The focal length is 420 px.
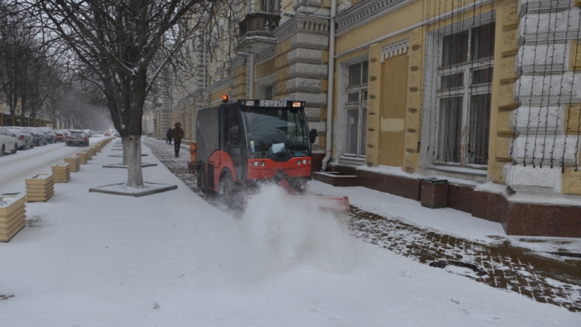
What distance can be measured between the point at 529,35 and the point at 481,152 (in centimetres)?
283

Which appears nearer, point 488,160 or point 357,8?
point 488,160

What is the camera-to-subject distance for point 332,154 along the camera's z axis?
14.8 m

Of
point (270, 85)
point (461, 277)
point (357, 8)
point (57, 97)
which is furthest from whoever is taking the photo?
point (57, 97)

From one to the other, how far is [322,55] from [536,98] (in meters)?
8.71

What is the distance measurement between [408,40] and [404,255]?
6.95 meters

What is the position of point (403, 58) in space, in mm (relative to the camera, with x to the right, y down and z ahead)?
(3010, -2816, 11133)

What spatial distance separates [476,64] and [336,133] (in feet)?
19.9

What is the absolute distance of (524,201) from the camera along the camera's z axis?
23.0 feet

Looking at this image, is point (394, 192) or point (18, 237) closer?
point (18, 237)

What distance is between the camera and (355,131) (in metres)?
14.2

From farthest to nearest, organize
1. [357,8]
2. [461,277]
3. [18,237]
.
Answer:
1. [357,8]
2. [18,237]
3. [461,277]

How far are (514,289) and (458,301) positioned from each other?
2.77 ft

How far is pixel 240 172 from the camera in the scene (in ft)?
27.9

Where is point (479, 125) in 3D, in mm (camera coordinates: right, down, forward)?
(4204, -852, 9250)

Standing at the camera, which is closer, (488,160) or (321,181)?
(488,160)

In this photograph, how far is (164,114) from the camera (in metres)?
59.3

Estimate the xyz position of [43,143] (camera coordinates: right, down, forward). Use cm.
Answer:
(-2137, -171, 3597)

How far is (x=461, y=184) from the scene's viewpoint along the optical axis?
8922mm

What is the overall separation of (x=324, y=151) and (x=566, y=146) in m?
8.71

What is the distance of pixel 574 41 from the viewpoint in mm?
6863

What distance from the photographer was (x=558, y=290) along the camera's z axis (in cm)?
461

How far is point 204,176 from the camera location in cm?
1073
